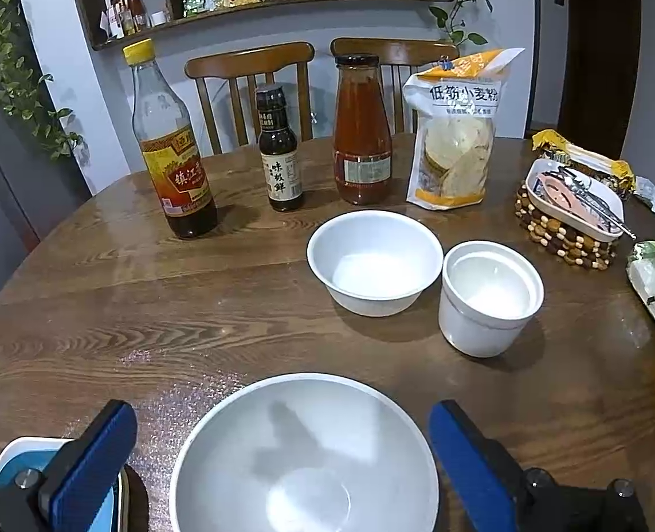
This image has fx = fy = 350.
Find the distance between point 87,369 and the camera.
about 27.2 cm

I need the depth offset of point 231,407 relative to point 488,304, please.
about -10.3 cm

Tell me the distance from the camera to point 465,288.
about 29.2 cm

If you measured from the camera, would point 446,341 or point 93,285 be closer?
point 446,341

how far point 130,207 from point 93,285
about 18.6 cm

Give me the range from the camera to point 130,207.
about 50.2 cm

